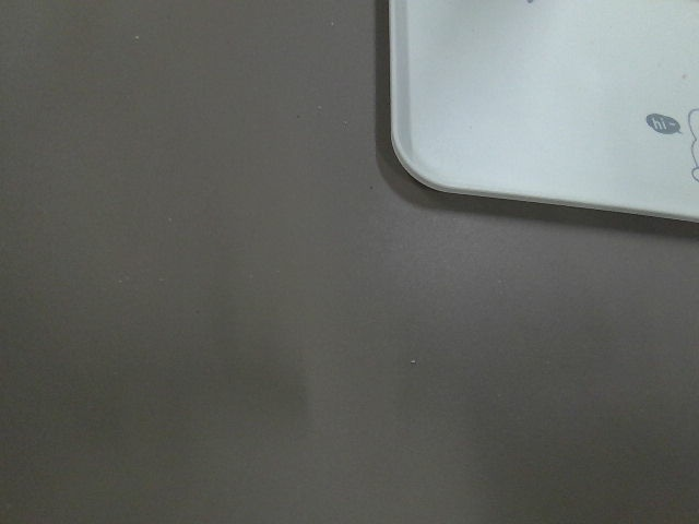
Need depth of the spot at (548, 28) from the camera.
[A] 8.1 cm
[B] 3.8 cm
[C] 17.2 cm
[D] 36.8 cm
D
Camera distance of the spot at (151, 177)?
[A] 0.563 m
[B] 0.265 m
B
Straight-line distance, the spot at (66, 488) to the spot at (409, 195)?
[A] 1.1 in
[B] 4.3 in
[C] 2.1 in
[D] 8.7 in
D
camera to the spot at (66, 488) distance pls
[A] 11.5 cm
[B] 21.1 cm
B
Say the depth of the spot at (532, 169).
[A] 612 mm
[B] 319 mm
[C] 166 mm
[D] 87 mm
B
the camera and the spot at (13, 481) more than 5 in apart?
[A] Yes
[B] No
A
